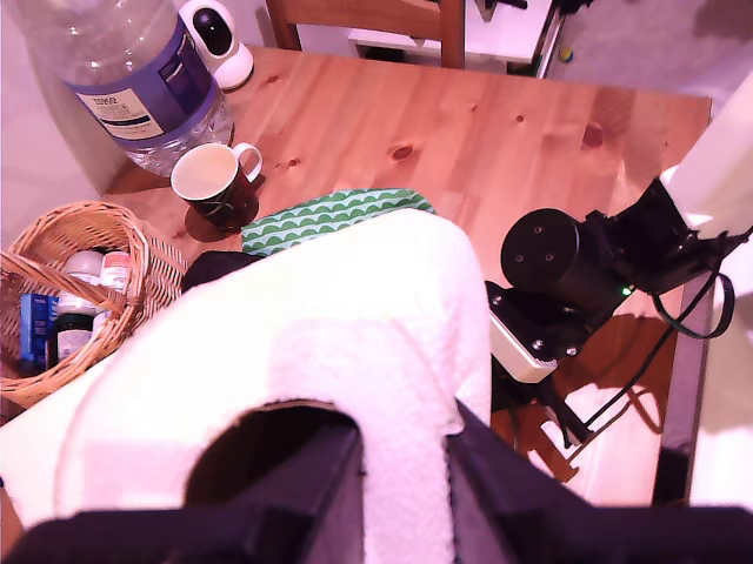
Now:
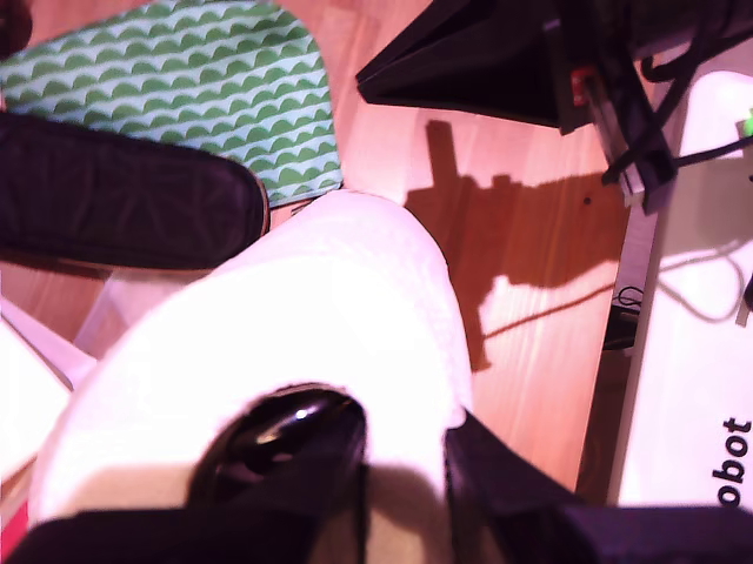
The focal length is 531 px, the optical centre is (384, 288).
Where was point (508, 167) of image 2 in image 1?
hidden
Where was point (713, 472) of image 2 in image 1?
out of view
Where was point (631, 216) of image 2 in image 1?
[679, 330]
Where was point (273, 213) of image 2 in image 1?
hidden
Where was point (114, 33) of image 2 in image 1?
[312, 209]
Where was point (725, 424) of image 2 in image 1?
out of view
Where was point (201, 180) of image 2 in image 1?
hidden
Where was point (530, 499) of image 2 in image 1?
on the gripper
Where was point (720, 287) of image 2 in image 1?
out of view
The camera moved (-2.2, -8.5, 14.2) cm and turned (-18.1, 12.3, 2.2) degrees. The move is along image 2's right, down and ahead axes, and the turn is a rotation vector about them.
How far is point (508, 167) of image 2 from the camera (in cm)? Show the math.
In image 1: hidden, so can't triangulate
Depth by eye ≈ 41.7 cm
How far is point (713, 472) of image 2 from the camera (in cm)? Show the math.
In image 1: out of view, so can't triangulate
Depth by eye ≈ 37.1 cm
